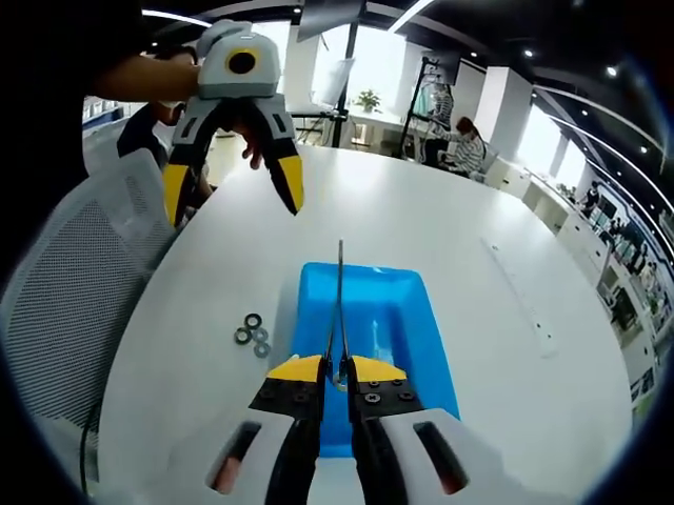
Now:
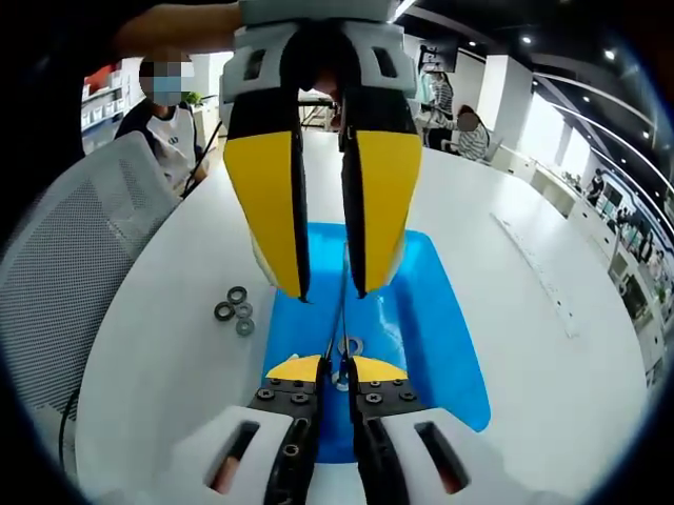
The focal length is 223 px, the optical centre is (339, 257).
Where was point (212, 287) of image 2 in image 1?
[227, 308]
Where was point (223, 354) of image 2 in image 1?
[244, 372]
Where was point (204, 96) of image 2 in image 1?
hidden
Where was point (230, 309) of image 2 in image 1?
[247, 334]
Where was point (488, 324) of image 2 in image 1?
[467, 347]
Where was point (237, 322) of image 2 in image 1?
[254, 345]
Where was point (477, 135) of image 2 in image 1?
[474, 147]
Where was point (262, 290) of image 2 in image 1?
[276, 317]
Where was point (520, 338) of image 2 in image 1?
[496, 359]
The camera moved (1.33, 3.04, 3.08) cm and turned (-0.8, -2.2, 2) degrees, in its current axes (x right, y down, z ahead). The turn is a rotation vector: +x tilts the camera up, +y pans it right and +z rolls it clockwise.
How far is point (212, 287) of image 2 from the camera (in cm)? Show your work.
In image 1: (227, 308)
Lens distortion: too large to triangulate
Depth by eye ≈ 18.6 cm
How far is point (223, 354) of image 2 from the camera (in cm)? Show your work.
In image 1: (244, 372)
Lens distortion: too large to triangulate
Depth by eye ≈ 14.3 cm
